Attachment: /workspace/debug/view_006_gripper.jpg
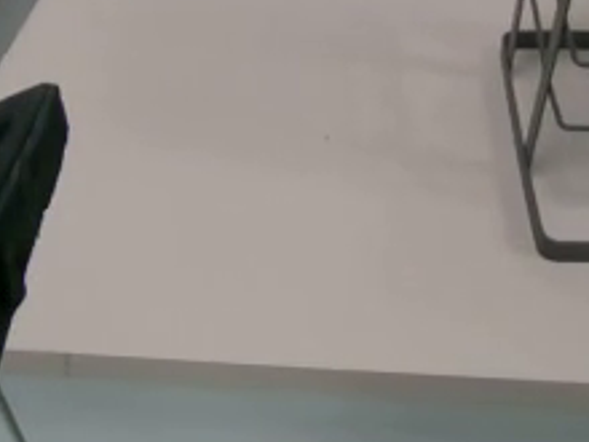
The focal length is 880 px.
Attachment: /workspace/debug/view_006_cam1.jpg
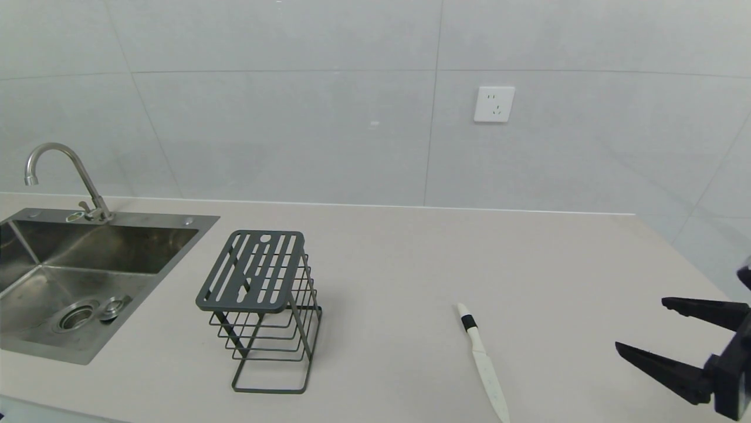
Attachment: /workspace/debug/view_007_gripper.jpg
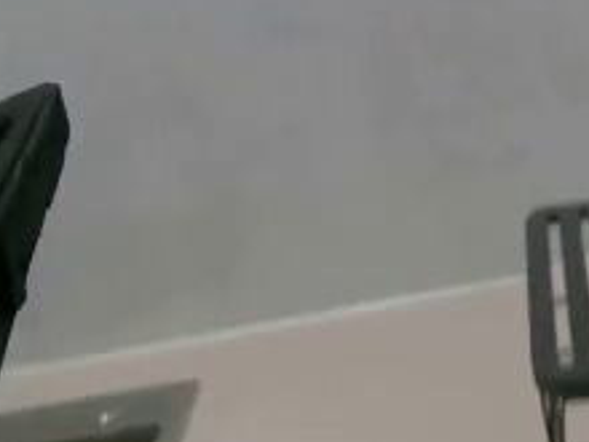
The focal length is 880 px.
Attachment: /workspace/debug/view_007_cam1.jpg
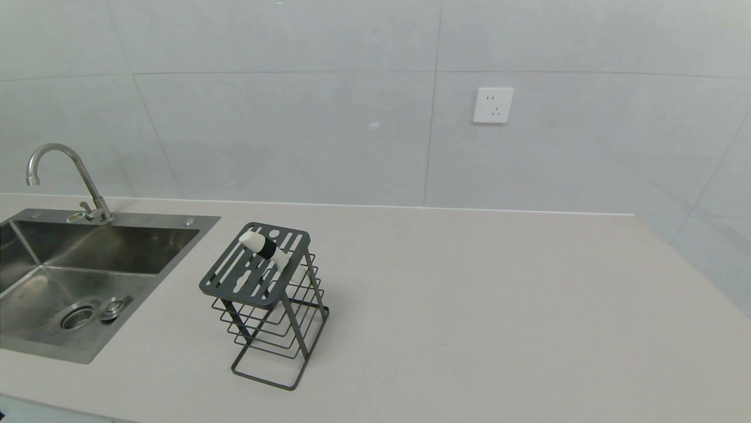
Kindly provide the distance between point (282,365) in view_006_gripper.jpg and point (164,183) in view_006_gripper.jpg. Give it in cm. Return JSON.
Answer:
{"estimate_cm": 11.5}
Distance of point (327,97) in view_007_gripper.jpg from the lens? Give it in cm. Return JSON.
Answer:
{"estimate_cm": 82.8}
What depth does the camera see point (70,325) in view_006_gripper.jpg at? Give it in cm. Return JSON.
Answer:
{"estimate_cm": 35.4}
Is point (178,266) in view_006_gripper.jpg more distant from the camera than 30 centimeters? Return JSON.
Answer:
{"estimate": true}
